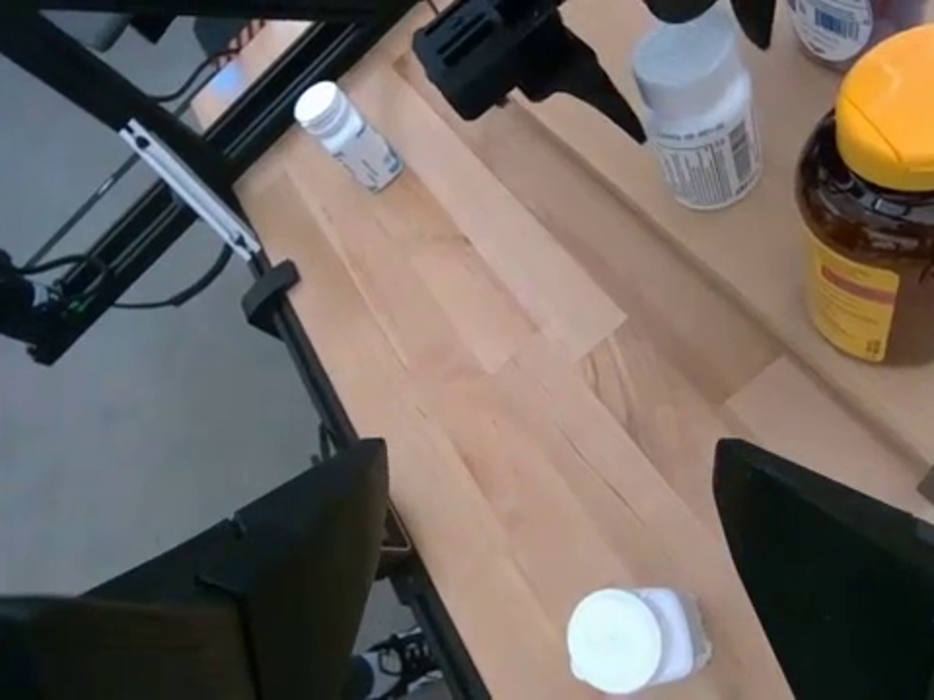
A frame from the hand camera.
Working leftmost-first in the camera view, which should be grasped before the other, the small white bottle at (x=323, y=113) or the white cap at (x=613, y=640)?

the small white bottle

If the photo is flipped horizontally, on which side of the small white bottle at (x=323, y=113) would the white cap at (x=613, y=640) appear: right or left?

left

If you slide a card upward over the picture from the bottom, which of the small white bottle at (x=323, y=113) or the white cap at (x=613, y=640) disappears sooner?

the white cap

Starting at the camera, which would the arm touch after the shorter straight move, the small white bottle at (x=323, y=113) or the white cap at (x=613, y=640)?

the white cap

